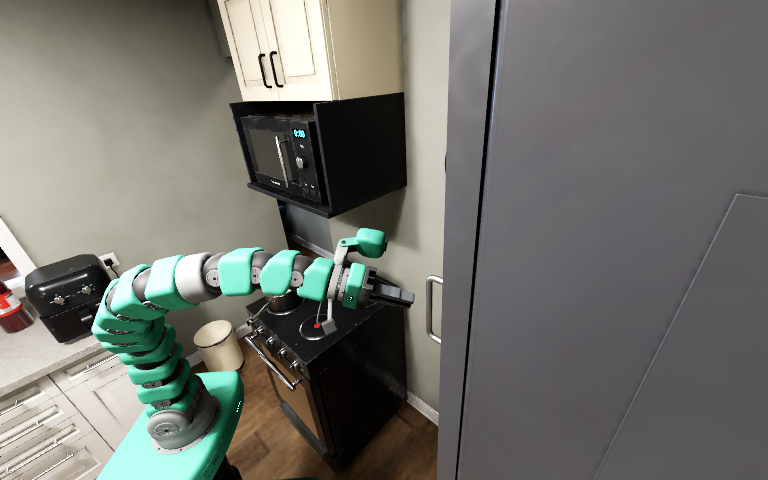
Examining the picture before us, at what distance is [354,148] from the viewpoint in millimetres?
1038

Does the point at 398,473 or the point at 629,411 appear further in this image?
the point at 398,473

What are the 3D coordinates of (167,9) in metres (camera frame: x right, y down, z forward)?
(-1.214, -1.292, 1.716)

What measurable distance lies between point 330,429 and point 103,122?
79.06 inches

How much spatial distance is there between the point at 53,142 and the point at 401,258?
6.077 feet

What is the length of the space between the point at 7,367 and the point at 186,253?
0.98 meters

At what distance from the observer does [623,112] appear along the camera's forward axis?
0.510 feet

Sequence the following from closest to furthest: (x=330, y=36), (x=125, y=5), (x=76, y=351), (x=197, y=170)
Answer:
1. (x=330, y=36)
2. (x=76, y=351)
3. (x=125, y=5)
4. (x=197, y=170)

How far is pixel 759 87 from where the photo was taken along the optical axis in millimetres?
124

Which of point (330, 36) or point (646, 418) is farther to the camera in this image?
point (330, 36)

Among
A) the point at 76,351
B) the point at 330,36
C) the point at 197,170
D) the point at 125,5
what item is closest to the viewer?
the point at 330,36

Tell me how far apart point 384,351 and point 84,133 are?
6.428ft

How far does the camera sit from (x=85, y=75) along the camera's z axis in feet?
5.12

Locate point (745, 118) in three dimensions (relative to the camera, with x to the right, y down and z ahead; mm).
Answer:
(153, -51, 129)

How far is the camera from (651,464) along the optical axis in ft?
0.71

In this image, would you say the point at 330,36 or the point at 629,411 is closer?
the point at 629,411

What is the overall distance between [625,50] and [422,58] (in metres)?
1.03

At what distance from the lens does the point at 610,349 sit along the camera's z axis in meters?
0.21

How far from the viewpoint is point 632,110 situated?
0.15m

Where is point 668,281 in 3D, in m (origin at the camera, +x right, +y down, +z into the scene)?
(0.158, 0.023, 0.170)

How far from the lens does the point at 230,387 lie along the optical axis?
1.04 metres

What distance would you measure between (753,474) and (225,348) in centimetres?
248.9

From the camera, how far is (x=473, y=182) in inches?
9.03
